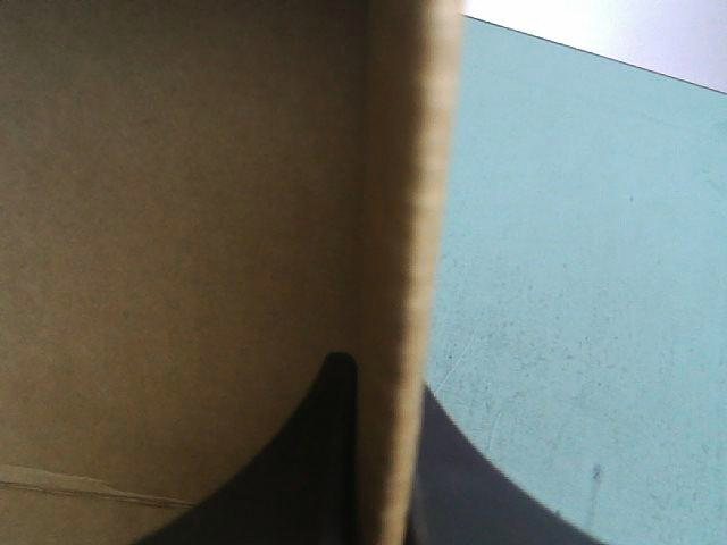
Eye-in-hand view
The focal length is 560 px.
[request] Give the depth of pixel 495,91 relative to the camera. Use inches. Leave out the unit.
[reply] 19.3
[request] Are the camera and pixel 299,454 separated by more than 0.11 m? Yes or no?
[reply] no
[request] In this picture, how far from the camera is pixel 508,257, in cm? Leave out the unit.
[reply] 42.9
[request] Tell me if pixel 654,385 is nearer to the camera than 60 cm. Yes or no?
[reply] yes
